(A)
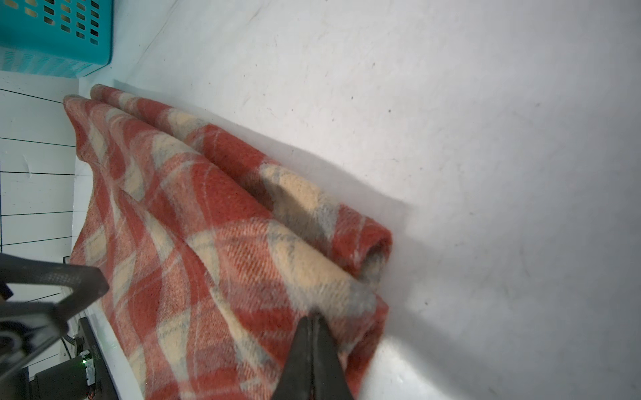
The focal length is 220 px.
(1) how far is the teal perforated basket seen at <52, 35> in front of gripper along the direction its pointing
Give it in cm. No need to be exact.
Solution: 26 cm
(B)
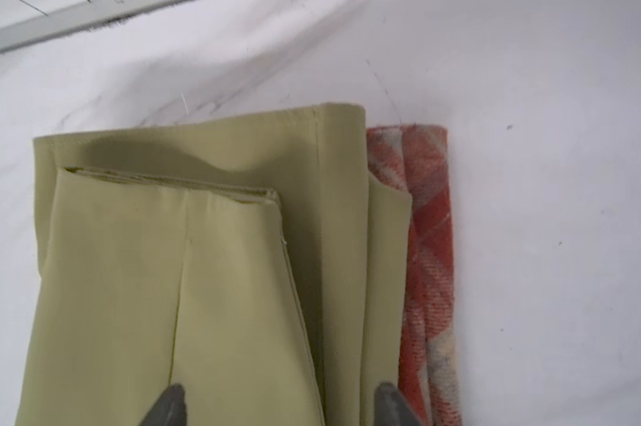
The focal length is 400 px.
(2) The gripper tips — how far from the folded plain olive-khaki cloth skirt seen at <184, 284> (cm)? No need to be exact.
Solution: 10 cm
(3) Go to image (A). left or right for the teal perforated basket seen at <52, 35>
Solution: left
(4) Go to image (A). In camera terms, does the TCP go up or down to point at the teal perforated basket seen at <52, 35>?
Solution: up
